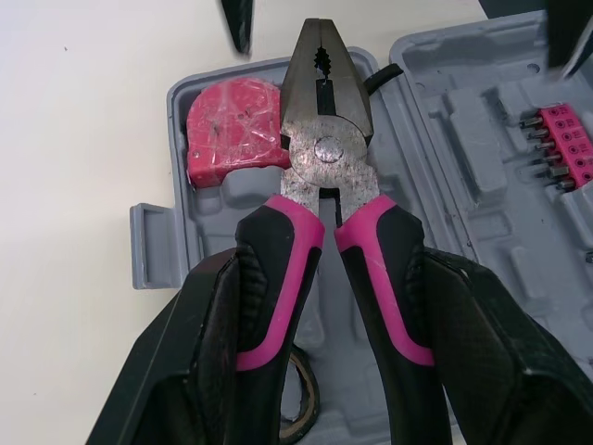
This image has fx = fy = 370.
### Need the farther of pixel (306, 334) and the pliers at (326, 185) from the camera. Reply in plain English.
As for pixel (306, 334) and the pliers at (326, 185), the farther away is pixel (306, 334).

### Find the depth of pixel (373, 425). A rough figure will do. Reply in plain English.
The distance between the camera and pixel (373, 425) comes out to 154 mm.

### distance camera pixel (180, 271)
A rough figure will do. Reply in plain English.
From where the picture was taken, pixel (180, 271) is about 166 mm away.

### depth from camera for pixel (132, 238)
A rough figure will do. Reply in plain English.
Seen from the camera, pixel (132, 238) lies at a depth of 158 mm.

### I'm trying to figure out if pixel (413, 226) or pixel (480, 187) is closer to the camera. Which? Reply in plain English.
Of pixel (480, 187) and pixel (413, 226), the one nearer the lens is pixel (413, 226).

### depth from camera for pixel (291, 387)
A rough figure will do. Reply in plain English.
The z-distance from the camera to pixel (291, 387) is 159 mm.

